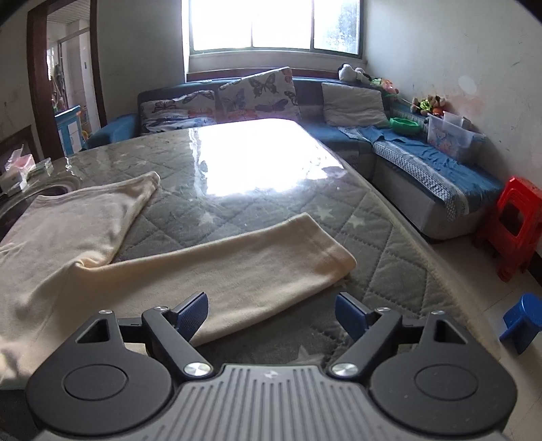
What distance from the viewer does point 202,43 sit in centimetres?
211.6

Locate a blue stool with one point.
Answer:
(523,322)

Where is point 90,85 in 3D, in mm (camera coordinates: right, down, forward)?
(-3162, -2631, 2967)

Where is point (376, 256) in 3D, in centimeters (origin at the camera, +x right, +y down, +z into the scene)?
(9.9, 2.0, 22.2)

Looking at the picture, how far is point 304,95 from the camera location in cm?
190.4

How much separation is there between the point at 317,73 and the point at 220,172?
2510 mm

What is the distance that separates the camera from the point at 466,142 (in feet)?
4.031

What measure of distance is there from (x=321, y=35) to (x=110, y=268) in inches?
128.76

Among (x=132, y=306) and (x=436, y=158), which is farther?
(x=436, y=158)

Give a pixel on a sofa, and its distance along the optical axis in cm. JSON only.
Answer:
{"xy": [423, 163], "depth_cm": 125.2}

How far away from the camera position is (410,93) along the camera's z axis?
74.83 inches

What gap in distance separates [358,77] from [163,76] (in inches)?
69.55

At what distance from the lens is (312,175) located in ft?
1.154

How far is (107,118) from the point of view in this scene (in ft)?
5.690

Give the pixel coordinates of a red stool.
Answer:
(518, 224)

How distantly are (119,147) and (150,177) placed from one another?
318 mm

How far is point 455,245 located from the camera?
123.8 cm

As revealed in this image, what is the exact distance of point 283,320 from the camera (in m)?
0.166

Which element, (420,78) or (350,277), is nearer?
(350,277)
